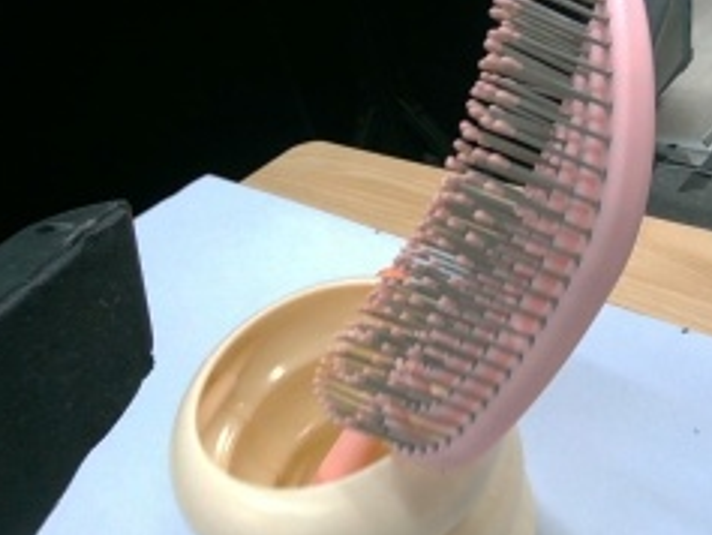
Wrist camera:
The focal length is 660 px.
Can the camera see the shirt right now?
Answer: no
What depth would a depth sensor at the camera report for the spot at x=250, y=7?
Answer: around 1.24 m
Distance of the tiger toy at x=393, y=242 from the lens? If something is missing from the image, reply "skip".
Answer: skip
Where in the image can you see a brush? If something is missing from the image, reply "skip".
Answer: x=524, y=220
